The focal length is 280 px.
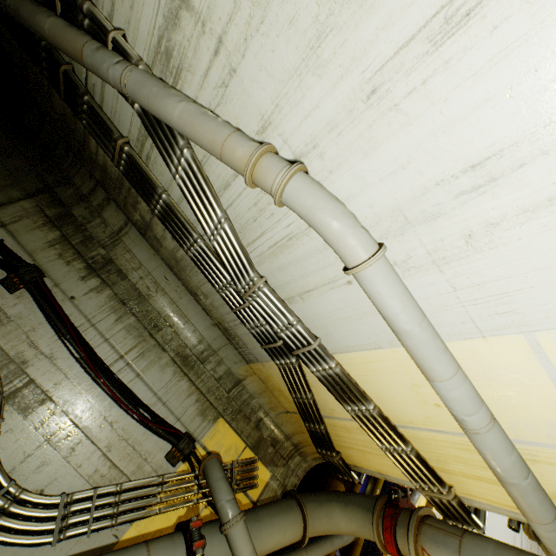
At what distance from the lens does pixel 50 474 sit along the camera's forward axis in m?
3.11

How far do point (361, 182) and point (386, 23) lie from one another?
754 millimetres

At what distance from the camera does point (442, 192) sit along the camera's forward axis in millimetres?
1546

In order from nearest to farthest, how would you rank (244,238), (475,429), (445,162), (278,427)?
1. (445,162)
2. (475,429)
3. (244,238)
4. (278,427)

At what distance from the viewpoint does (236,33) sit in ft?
5.62

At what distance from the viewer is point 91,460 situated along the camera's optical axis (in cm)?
333

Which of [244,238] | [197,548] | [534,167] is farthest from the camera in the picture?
[197,548]

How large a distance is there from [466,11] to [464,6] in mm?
22

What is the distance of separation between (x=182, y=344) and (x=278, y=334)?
1.98 metres

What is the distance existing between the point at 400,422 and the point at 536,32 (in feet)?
10.2

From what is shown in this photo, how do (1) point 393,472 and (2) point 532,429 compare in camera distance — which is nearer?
(2) point 532,429

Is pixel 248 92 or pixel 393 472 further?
pixel 393 472

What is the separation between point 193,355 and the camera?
4367 mm

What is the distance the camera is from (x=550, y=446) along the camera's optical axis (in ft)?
6.71

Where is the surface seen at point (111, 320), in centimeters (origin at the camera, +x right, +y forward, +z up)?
(-232, 388, -59)

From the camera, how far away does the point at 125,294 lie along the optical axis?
4070 mm

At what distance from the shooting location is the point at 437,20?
1.20 m

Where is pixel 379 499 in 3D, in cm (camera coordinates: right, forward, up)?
(140, 385, -306)

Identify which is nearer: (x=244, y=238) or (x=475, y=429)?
(x=475, y=429)

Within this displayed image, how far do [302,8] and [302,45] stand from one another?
150 millimetres

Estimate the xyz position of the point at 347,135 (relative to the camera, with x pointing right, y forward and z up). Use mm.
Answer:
(415, 1672, 854)

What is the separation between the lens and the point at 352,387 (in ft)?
9.36

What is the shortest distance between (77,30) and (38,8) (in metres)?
0.47
